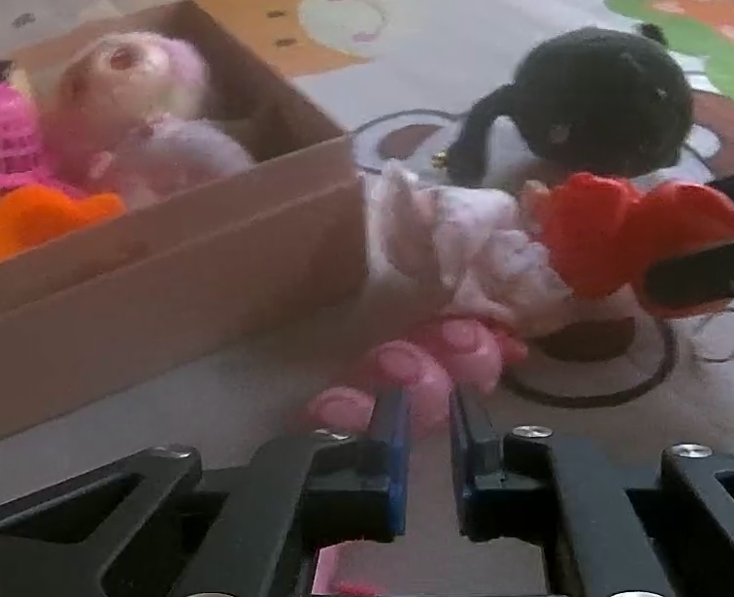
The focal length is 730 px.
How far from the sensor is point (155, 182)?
0.266m

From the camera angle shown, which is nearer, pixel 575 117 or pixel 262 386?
pixel 262 386

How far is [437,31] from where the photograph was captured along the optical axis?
47.9 cm

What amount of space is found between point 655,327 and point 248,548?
0.223 metres

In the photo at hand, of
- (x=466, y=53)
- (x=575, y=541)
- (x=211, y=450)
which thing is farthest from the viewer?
(x=466, y=53)

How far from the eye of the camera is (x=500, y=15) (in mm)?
500

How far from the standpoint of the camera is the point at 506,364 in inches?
9.96

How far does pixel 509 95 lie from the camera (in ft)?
1.068

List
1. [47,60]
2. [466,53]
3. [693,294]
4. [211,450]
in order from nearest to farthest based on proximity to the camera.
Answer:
[693,294] → [211,450] → [47,60] → [466,53]

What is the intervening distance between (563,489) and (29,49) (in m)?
0.342

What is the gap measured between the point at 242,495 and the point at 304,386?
166 mm

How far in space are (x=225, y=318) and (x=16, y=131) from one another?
0.388 ft

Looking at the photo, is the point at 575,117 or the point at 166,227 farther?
the point at 575,117

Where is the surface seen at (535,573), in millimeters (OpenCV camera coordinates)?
(47, 80, 195)

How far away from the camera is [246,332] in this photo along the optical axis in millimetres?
269

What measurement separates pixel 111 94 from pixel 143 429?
14.1cm

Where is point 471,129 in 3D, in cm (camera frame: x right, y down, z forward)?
(5.0, -8.2, 34.4)

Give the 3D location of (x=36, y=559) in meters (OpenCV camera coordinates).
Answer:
(-0.035, 0.028, 0.068)

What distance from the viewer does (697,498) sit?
0.253 ft

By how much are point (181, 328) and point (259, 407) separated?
3.9cm

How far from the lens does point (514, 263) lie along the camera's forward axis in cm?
23.9

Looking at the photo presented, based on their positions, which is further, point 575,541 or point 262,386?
point 262,386

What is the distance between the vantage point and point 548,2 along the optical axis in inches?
20.51
